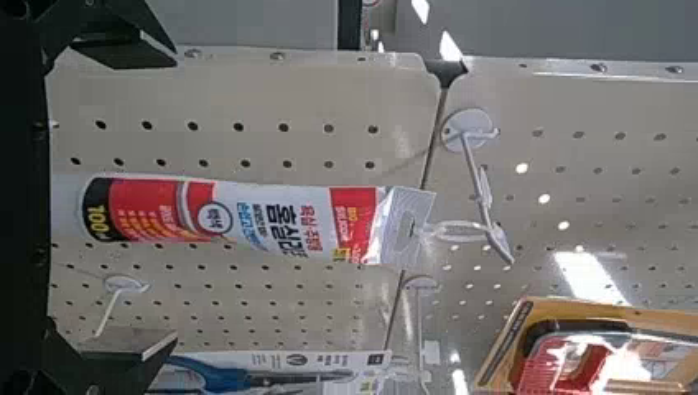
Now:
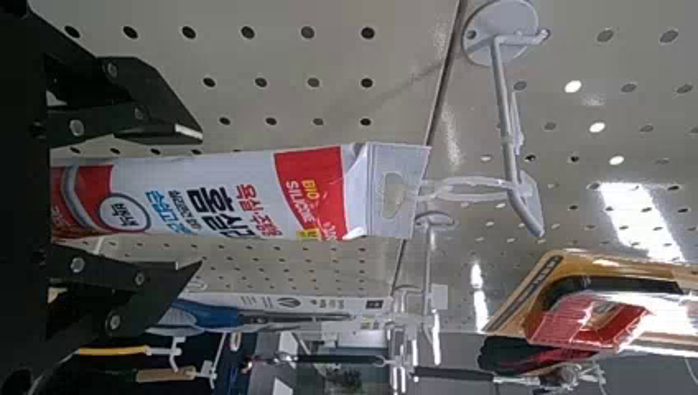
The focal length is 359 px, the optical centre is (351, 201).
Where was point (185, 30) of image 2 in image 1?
[236, 125]
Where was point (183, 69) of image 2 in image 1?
[226, 153]
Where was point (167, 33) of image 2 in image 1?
[221, 127]
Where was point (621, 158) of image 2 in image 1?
[567, 223]
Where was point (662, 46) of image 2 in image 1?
[576, 141]
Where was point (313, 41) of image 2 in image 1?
[332, 135]
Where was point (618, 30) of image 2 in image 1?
[545, 129]
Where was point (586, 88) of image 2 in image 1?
[532, 169]
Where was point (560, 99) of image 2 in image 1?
[514, 177]
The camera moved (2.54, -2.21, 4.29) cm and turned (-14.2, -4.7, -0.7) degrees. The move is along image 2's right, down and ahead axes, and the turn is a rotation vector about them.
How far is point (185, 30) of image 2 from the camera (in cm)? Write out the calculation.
Same point in image 1: (236, 125)
Lens distortion: small
With the camera's turn undone = (236, 125) rotated by (14.2, 4.7, 0.7) degrees = (261, 26)
Disparity in x = 261 - 185 = 76 px
Pixels from centre = 261 - 351 = -90 px
Depth = (focal length * move right - pixels from centre * move ahead) / disparity = (359 * 2.54 - (-90) * 4.29) / 76 = (911.86 - (-386.1)) / 76 = 1297.96 / 76 = 17.1 cm
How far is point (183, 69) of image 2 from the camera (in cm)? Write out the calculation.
Same point in image 1: (226, 153)
Lens distortion: small
With the camera's turn undone = (226, 153) rotated by (14.2, 4.7, 0.7) degrees = (252, 58)
Disparity in x = 252 - 183 = 69 px
Pixels from centre = 252 - 351 = -99 px
Depth = (focal length * move right - pixels from centre * move ahead) / disparity = (359 * 2.54 - (-99) * 4.29) / 69 = (911.86 - (-424.71)) / 69 = 1336.57 / 69 = 19.4 cm
